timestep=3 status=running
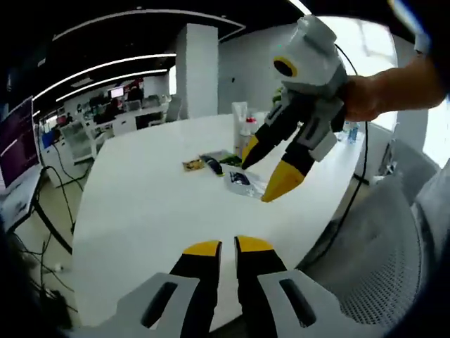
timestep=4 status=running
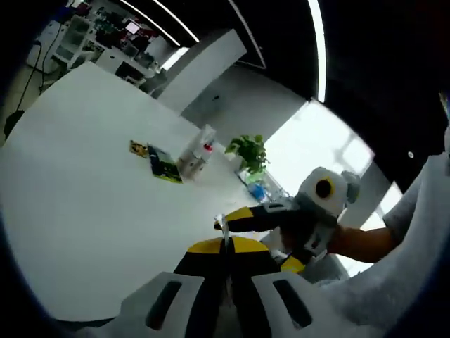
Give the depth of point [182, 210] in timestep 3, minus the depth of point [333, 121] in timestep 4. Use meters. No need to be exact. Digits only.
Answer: -1.92
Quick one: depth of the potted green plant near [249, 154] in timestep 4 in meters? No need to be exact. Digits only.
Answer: 1.24
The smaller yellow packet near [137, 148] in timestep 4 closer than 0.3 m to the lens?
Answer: No.
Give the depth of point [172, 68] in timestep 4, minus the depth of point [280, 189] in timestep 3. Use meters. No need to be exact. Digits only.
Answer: 2.33
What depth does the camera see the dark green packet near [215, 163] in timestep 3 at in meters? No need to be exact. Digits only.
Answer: 0.46
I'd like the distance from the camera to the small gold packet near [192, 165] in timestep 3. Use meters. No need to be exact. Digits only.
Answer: 0.46
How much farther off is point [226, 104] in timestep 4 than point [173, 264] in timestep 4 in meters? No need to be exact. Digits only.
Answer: 2.97
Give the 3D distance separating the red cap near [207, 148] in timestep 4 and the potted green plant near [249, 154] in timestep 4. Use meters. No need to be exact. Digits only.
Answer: 0.76
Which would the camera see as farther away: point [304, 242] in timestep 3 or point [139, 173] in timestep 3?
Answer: point [139, 173] in timestep 3
